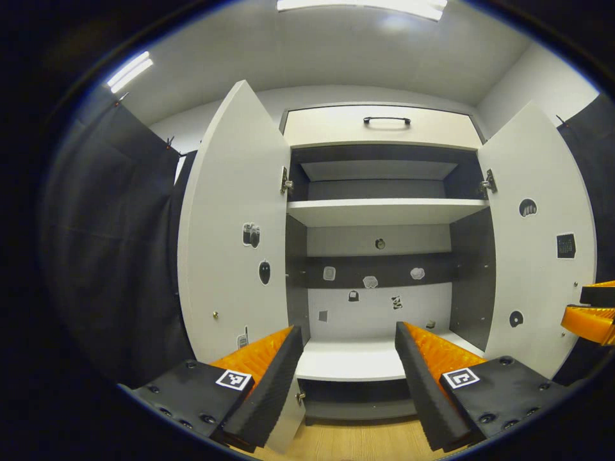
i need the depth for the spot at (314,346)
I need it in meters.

0.535 m

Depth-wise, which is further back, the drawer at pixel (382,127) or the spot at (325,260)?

the spot at (325,260)

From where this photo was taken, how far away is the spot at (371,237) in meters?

0.618 m

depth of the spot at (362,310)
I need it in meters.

0.626 m

